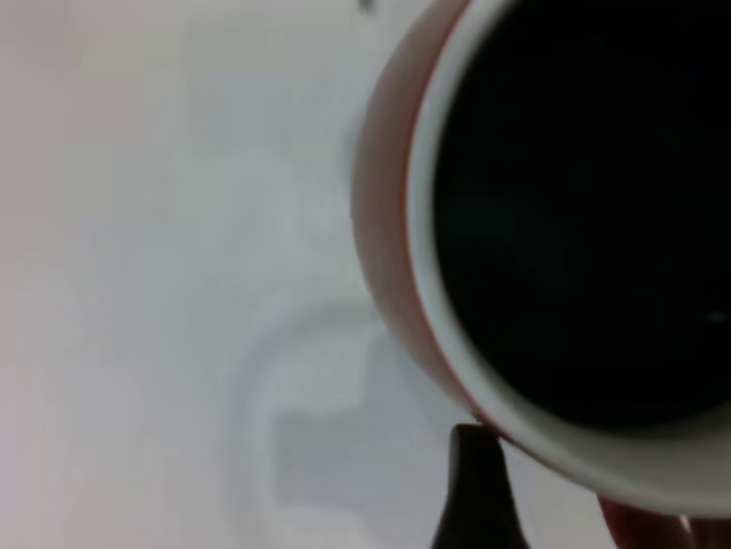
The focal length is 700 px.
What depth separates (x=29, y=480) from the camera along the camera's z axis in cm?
19.1

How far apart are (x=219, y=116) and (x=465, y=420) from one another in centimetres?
10.5

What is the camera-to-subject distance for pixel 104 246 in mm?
186

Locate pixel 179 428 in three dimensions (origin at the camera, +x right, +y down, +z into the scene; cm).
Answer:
(-5.1, 4.2, 19.1)

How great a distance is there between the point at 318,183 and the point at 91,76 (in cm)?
6.3

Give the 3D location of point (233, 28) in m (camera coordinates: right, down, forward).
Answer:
(-0.034, -0.063, 0.181)

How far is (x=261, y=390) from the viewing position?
0.628ft

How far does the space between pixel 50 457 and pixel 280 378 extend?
0.065 m

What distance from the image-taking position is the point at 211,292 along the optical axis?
7.40 inches

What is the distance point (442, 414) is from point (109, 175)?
0.360 feet

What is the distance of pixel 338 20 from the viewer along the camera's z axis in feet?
0.595

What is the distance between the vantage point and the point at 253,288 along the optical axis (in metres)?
0.189

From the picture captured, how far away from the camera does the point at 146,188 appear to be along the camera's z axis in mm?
184

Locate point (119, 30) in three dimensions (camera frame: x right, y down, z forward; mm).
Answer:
(-62, -62, 180)

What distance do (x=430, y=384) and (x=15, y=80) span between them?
0.134 meters

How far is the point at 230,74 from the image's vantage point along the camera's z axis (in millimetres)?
182

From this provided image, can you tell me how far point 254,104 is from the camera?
7.22 inches

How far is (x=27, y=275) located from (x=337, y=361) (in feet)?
0.278
